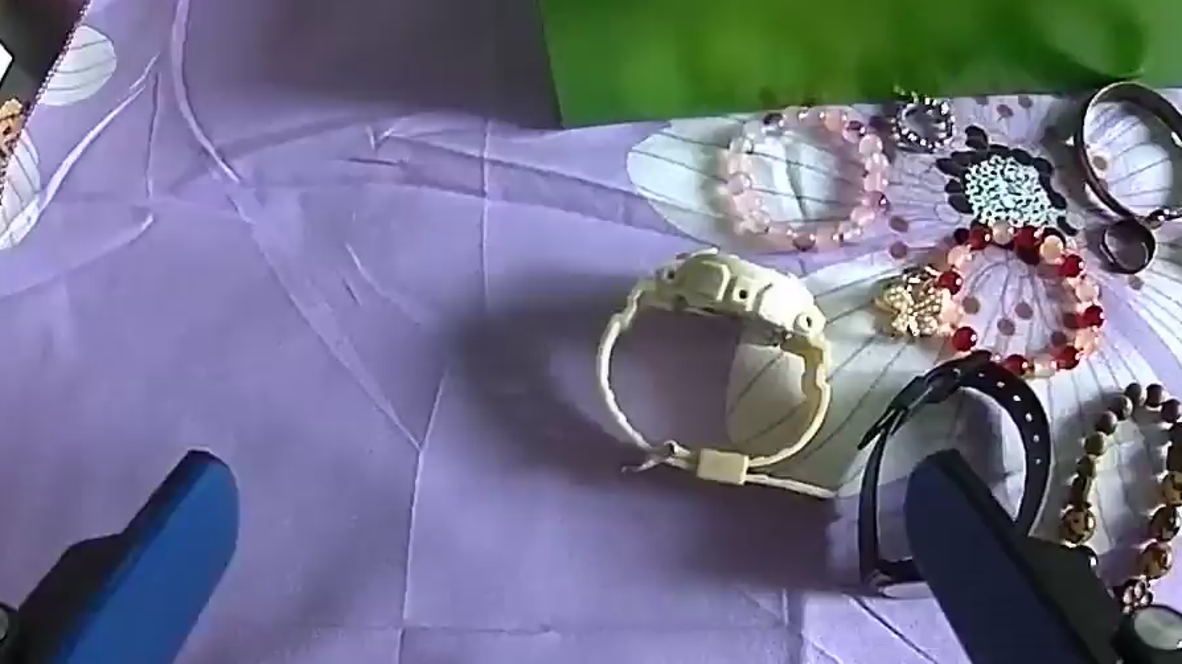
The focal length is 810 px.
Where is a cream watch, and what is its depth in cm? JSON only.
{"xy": [711, 283], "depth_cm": 20.7}
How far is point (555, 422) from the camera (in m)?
0.233
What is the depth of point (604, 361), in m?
0.221
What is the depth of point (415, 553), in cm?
21.8
